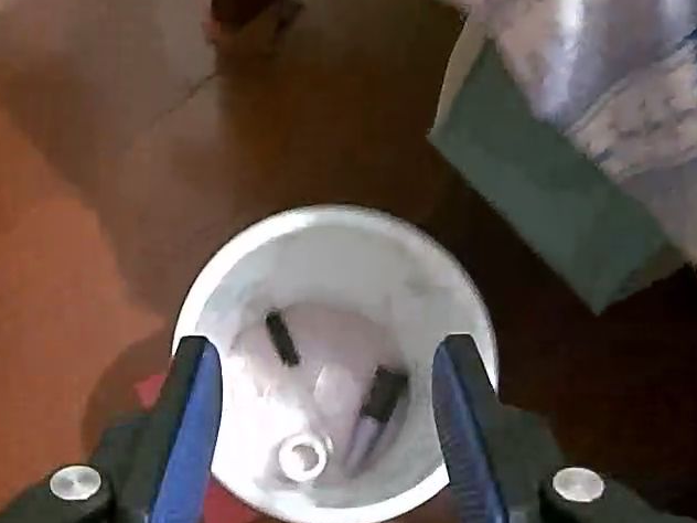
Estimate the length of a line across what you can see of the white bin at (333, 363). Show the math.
Physical size ≈ 18.5 cm
Opposite edges: (302, 207), (383, 522)
Size in the image = √((383 - 302)² + (522 - 207)²) = 325 px
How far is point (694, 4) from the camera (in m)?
0.235
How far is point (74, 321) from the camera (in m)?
0.544
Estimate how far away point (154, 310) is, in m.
0.556
